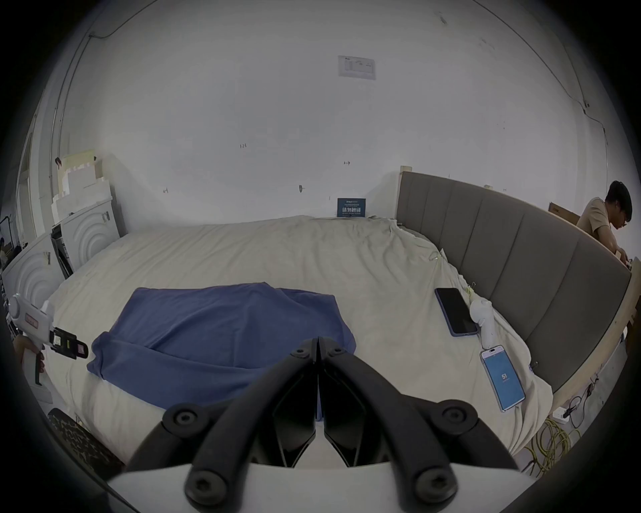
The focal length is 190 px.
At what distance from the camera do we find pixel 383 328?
0.38 m

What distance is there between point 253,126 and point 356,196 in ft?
2.48

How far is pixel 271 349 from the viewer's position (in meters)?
0.34

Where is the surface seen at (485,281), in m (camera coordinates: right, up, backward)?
(0.459, -0.069, -0.396)

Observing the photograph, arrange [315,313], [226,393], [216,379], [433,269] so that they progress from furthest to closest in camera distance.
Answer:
[433,269] > [315,313] > [216,379] > [226,393]

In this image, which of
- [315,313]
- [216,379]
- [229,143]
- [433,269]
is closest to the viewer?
[216,379]

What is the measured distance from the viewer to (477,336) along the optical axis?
0.33m

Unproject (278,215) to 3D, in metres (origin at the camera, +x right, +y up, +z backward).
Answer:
(-0.262, 0.262, -1.151)

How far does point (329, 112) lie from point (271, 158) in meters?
0.43

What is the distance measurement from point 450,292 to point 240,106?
134.6 cm

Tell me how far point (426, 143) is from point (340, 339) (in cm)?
125.9

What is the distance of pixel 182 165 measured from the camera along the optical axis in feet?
3.08

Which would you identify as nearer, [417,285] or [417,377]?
[417,377]

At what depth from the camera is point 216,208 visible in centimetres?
110.0

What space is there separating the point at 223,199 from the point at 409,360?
1.24m

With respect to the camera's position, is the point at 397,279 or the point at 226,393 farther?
the point at 397,279

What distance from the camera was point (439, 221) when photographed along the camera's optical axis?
2.087 feet

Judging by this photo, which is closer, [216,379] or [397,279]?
[216,379]

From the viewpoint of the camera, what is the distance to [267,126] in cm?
89.9

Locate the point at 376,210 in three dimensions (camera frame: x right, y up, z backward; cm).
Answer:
(35.8, 29.8, -116.9)

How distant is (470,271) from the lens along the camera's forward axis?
1.518ft

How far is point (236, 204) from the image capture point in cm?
109.9

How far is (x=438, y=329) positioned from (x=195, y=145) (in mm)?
1480
